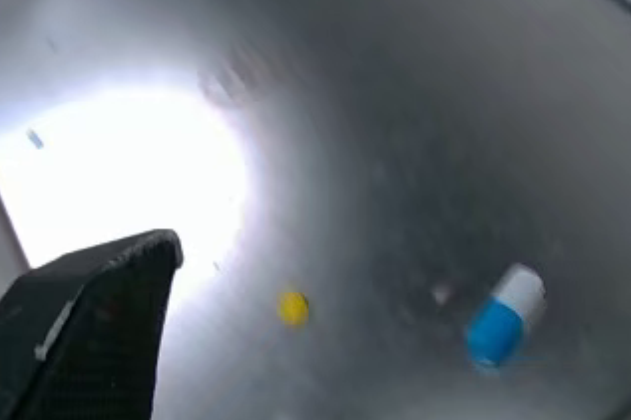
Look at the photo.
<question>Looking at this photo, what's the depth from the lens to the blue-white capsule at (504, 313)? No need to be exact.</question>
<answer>6 in.</answer>
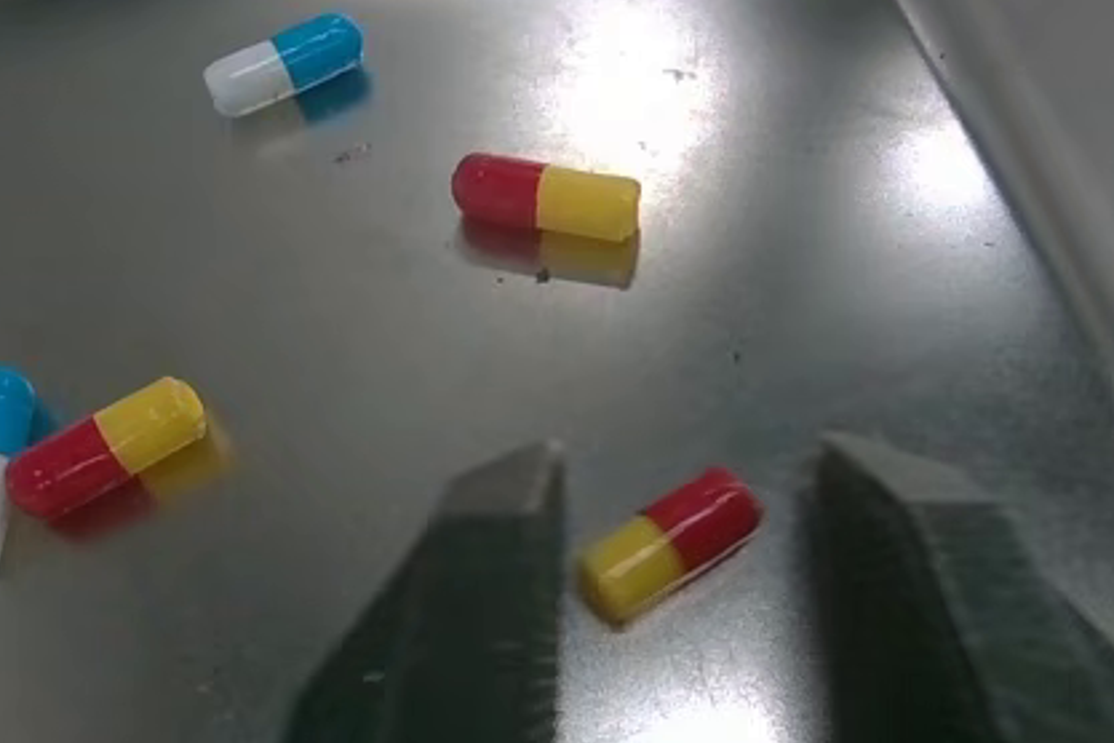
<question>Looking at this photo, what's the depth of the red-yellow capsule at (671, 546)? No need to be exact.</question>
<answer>4 in.</answer>
